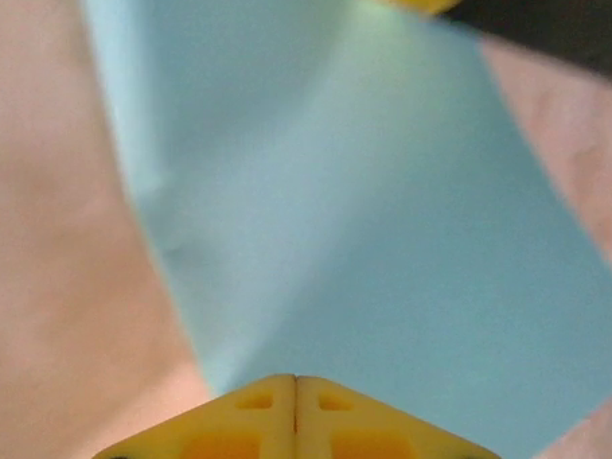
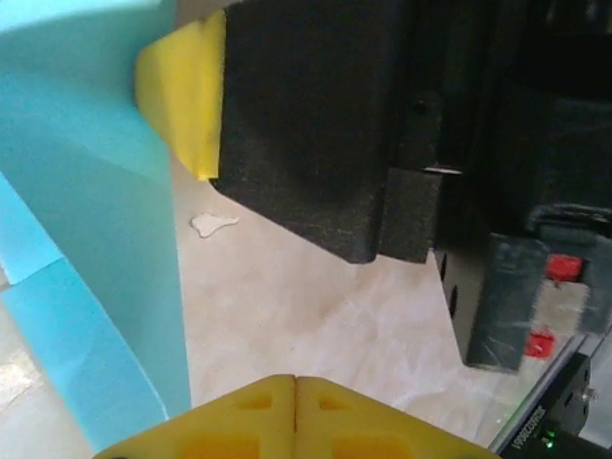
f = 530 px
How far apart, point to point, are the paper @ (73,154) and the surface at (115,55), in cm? Roughly 2.6 cm.
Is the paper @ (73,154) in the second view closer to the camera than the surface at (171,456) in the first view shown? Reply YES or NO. NO.
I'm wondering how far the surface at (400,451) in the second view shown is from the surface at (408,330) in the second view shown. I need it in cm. Roughly 17.2 cm.
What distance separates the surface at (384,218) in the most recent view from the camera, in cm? Roughly 10.7 cm.
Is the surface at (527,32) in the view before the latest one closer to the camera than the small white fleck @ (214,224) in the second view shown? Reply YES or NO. YES.
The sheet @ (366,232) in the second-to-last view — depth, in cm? Roughly 13.0 cm.
